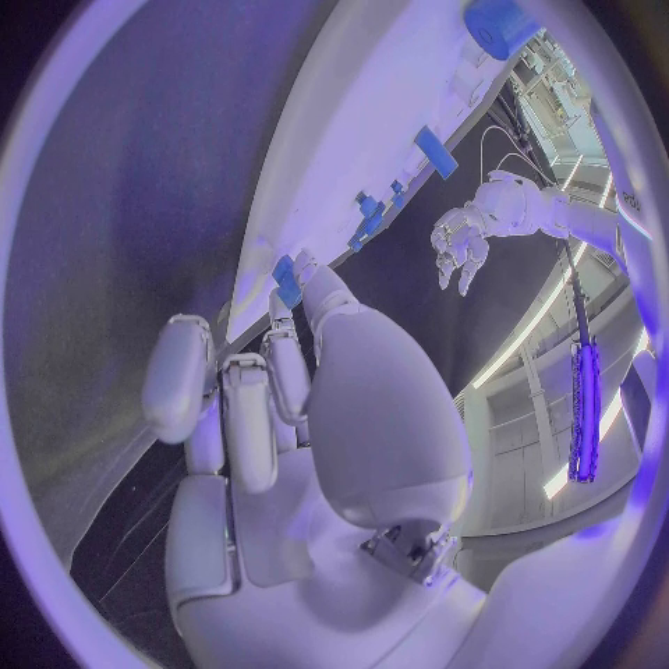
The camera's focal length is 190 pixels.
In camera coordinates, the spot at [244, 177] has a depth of 6.0 cm.
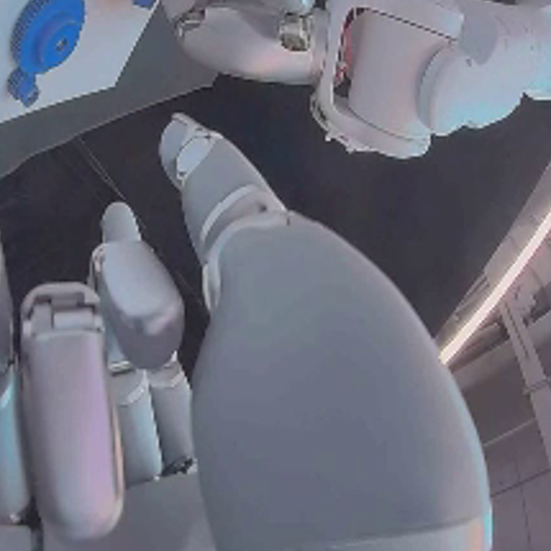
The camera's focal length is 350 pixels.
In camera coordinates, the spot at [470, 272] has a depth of 125.9 cm.
